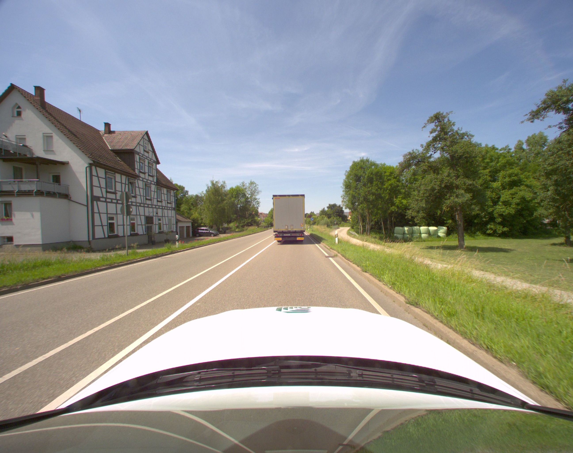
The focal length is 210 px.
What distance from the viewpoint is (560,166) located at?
1224 centimetres

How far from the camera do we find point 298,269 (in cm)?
746

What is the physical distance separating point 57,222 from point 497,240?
181 feet

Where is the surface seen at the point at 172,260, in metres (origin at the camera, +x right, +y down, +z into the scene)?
(-5.68, 1.67, 10.32)

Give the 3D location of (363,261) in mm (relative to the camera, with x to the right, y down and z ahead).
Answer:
(2496, 1216, 7358)

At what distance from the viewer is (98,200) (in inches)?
785

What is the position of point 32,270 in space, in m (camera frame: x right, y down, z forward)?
(-8.96, 1.54, 7.45)

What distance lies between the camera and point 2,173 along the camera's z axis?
16466 millimetres

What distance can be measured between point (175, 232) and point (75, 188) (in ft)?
54.7

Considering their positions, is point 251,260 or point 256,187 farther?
point 256,187

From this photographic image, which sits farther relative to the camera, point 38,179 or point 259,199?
point 259,199

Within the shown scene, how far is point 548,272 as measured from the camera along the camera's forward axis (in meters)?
11.1

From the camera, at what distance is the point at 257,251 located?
13.2 meters

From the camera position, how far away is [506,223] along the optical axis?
123ft

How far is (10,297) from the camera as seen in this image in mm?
4928

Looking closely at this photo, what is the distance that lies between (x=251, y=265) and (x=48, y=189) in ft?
66.8

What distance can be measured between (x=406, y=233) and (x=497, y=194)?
694 inches

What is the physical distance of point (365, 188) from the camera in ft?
108

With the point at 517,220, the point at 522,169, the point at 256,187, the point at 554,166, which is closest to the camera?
the point at 554,166

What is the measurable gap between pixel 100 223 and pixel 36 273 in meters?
17.3

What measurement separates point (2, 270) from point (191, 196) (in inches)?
2594

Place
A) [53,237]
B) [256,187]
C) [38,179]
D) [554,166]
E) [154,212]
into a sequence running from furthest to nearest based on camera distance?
[256,187]
[154,212]
[38,179]
[53,237]
[554,166]

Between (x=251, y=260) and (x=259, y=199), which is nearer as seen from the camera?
(x=251, y=260)
